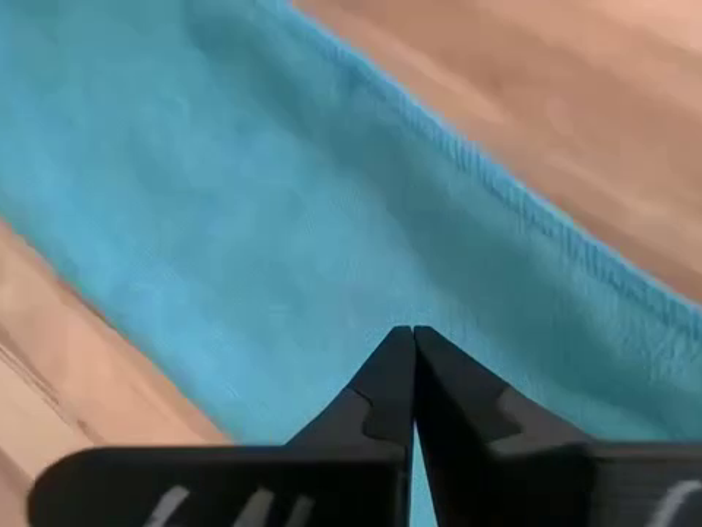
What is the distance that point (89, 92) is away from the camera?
195 mm

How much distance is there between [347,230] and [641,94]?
0.09 meters

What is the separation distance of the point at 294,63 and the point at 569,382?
13.5 centimetres

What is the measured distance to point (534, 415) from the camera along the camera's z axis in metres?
0.06

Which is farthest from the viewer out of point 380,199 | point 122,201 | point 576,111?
point 122,201

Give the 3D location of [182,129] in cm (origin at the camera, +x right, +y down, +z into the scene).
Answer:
(-6.3, -5.0, 18.0)

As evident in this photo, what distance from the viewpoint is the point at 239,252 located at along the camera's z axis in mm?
174

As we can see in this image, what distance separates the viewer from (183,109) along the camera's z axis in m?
0.18

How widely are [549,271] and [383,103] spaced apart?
73mm

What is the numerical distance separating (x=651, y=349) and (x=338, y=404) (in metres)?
0.10

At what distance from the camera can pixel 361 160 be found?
0.16 metres

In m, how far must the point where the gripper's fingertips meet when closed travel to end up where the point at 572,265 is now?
0.06

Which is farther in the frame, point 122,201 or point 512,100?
point 122,201

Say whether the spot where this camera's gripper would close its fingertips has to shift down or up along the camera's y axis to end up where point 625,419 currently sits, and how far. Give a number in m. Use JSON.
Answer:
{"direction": "down", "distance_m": 0.026}

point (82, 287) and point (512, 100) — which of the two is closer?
point (512, 100)

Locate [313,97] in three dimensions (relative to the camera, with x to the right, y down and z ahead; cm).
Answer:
(-1.2, -5.6, 16.1)

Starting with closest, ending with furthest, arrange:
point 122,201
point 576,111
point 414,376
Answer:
point 414,376, point 576,111, point 122,201

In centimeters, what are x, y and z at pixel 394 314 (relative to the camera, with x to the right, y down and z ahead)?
(1.4, 1.6, 15.5)

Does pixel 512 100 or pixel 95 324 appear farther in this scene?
pixel 95 324

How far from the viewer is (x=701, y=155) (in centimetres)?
12.3

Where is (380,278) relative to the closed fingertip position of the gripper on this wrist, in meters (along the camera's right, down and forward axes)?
(-0.005, -0.014, 0.047)

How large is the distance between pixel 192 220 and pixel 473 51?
11.4cm

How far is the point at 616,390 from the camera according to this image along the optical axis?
0.13 meters

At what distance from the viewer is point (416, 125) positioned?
0.15 meters

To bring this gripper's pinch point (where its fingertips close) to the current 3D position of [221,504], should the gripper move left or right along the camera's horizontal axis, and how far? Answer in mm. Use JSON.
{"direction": "left", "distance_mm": 25}

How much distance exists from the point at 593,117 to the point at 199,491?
138 mm

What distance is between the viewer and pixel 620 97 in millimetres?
129
